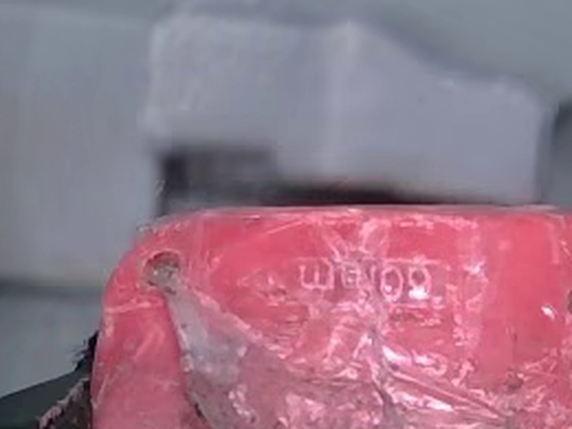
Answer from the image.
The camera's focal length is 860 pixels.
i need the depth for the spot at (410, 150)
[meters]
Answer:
0.104 m
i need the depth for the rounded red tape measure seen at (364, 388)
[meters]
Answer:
0.082 m
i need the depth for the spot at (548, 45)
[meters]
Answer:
0.112 m
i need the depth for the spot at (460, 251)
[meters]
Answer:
0.088 m
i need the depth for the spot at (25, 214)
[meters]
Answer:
0.101 m
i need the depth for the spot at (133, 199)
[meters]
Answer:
0.103 m
